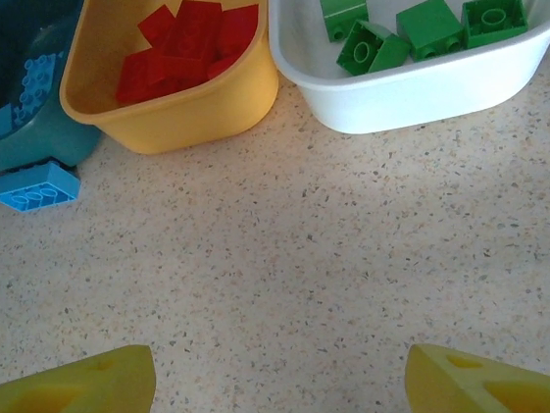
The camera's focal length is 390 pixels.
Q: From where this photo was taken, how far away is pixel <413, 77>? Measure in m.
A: Its depth is about 0.194 metres.
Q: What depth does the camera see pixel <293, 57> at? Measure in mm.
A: 255 millimetres.
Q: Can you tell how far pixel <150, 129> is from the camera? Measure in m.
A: Approximately 0.271 metres.
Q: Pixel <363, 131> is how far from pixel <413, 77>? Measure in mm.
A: Best guess: 57 millimetres.
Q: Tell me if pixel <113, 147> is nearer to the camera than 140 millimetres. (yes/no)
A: no
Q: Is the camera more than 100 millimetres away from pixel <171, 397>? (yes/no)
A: yes
